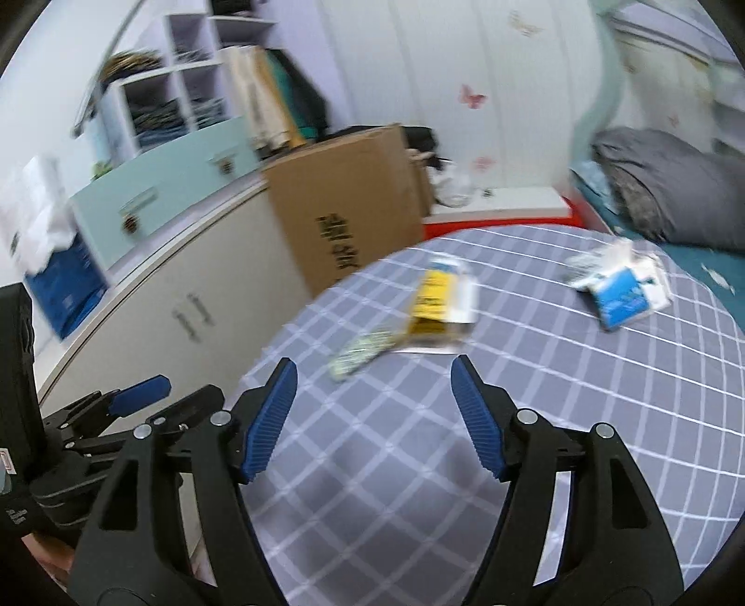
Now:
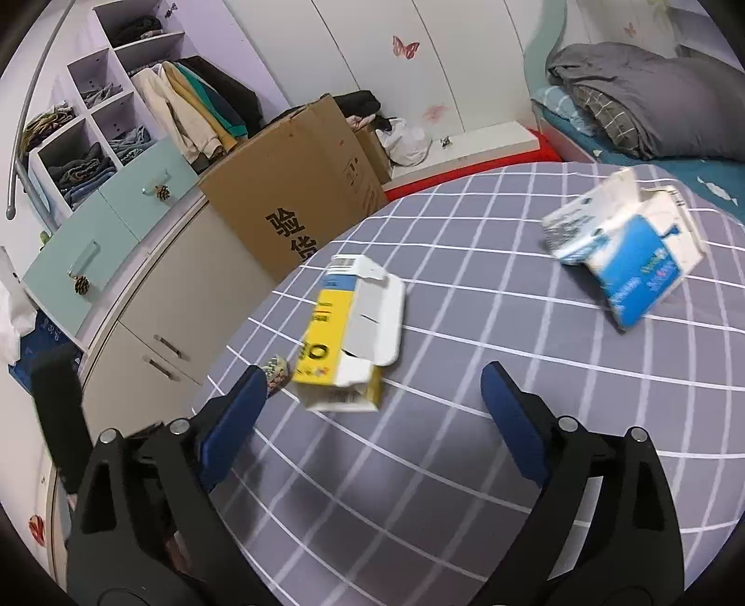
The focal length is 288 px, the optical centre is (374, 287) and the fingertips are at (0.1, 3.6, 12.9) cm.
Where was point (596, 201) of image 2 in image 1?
[605, 256]
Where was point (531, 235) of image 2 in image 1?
[557, 271]
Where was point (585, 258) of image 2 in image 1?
[589, 287]
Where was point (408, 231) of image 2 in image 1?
[469, 252]
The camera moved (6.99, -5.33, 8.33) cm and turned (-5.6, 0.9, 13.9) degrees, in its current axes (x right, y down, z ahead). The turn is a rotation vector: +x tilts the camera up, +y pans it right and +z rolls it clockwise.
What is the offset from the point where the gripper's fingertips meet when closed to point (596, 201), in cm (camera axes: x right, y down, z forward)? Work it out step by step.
Match in image 1: (605, 256)
Lens distortion: too large to triangulate
Depth by eye: about 13.6 cm
Right of the camera: about 14.1 cm
Down from the camera: about -5.5 cm
Offset = (right, down, depth) - fingertips = (14.1, -5.5, 13.6) - (0.1, 3.6, 12.9) = (14.0, -9.1, 0.7) cm
Between the fingers? no
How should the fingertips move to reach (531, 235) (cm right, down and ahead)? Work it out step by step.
Match in image 1: (557, 271)
Lens distortion: too large to triangulate
Depth by eye: about 18.8 cm
Right of the camera: about 11.7 cm
Down from the camera: about -3.9 cm
Offset = (right, down, depth) - fingertips = (11.7, -3.9, 18.8) - (0.1, 3.6, 12.9) = (11.6, -7.5, 5.9) cm
Between the fingers? no
